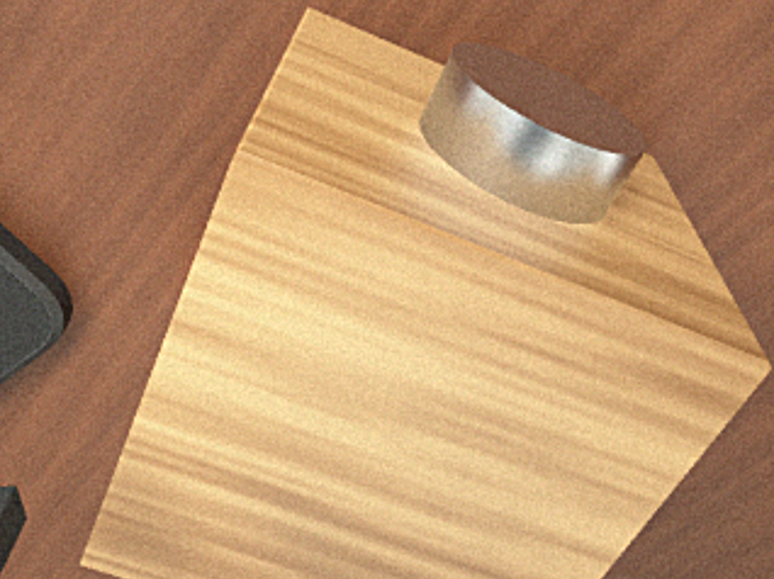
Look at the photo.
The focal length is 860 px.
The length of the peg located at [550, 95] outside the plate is 11 millimeters.
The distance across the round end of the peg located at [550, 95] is 30 millimeters.
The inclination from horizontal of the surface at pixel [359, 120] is 90 deg.
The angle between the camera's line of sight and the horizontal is 57 deg.
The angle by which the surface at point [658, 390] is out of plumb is 90 deg.
